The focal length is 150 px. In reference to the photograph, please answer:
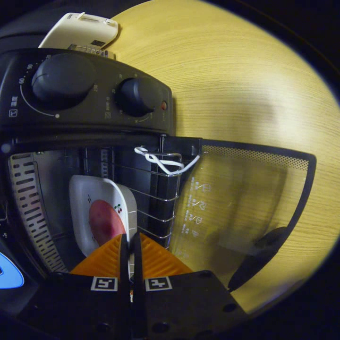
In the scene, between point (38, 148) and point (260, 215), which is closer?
point (38, 148)

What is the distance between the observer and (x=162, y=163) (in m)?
0.14

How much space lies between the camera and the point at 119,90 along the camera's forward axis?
102 mm

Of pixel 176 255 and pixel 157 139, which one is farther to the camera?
pixel 176 255

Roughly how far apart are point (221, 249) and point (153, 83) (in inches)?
9.29

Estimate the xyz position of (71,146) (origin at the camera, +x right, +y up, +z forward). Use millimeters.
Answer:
(-63, 19, 84)

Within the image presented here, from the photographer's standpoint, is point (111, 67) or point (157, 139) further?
point (157, 139)

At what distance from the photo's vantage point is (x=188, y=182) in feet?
0.63

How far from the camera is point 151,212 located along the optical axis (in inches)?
7.00

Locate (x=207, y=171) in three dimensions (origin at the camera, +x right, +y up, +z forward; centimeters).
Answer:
(4.5, -0.2, 17.9)

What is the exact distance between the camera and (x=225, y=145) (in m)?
0.13

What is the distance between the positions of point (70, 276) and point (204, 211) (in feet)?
0.54

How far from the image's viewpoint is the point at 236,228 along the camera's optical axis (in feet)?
0.56

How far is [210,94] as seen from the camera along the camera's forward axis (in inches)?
6.40

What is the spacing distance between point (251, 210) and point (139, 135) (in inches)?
6.17

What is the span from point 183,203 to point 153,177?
0.06m

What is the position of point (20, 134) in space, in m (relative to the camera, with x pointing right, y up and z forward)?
(-0.075, 0.024, 0.050)

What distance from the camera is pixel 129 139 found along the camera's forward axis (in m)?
0.13

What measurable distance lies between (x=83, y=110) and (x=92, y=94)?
0.052 ft

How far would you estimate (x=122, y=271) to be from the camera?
73mm

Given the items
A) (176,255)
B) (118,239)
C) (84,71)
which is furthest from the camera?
(176,255)

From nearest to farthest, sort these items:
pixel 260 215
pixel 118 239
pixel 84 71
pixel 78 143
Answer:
1. pixel 84 71
2. pixel 78 143
3. pixel 118 239
4. pixel 260 215

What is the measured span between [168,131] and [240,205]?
129 mm
